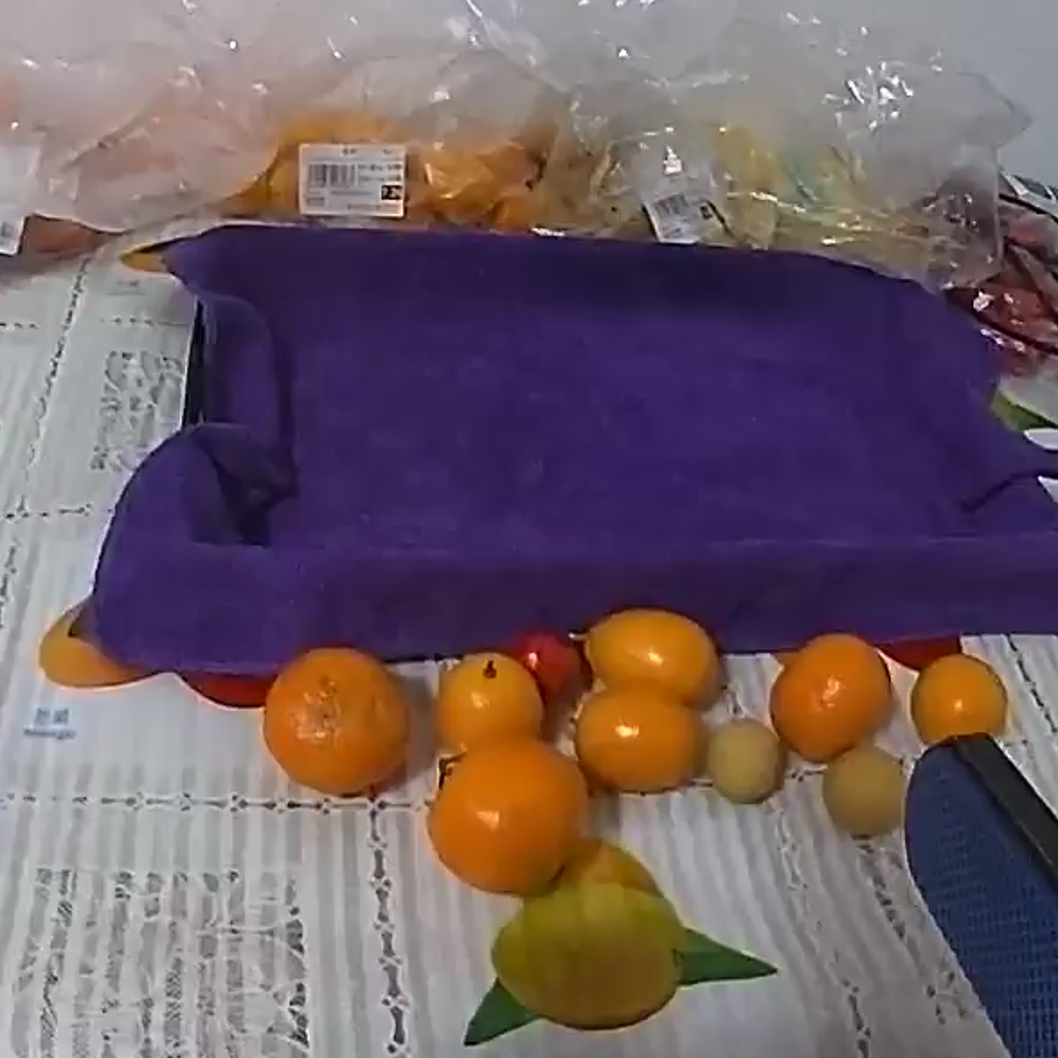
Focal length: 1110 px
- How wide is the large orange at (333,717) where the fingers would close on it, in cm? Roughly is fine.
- Roughly 4 cm.
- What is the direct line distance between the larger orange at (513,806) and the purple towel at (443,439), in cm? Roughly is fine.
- Roughly 19 cm.
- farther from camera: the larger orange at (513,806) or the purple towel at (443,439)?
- The purple towel.
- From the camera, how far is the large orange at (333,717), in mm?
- Roughly 299 mm.
